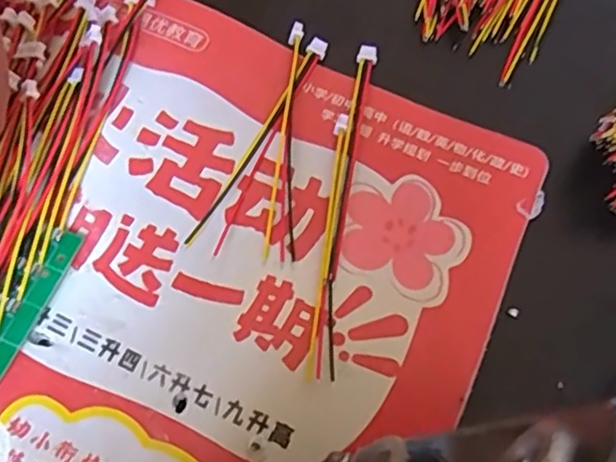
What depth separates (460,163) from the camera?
0.573 feet

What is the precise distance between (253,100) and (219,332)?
0.07 m

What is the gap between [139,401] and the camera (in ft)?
0.49

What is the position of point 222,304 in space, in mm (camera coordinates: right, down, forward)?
(-21, 18, 157)

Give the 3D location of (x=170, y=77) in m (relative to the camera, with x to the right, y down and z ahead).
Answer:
(-0.038, -0.042, 0.178)

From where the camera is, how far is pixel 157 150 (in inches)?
6.72

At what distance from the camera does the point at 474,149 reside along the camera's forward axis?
6.90 inches

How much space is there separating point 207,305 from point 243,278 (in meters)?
0.01

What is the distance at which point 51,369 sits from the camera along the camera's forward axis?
153 millimetres

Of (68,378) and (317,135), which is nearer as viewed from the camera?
(68,378)

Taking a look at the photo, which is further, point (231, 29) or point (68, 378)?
point (231, 29)

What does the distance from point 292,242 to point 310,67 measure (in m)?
0.06

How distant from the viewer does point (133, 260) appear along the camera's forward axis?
163mm

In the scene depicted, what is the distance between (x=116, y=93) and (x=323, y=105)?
0.06m

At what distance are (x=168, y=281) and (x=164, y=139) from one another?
3.9 centimetres

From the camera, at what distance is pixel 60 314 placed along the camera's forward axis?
15.8 cm

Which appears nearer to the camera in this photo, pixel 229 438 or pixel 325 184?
pixel 229 438

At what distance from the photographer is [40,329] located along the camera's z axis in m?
0.16

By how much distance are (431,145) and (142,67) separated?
82 millimetres

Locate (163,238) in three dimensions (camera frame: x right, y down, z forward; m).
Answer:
(-0.037, 0.002, 0.165)

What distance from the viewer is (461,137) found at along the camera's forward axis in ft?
0.58
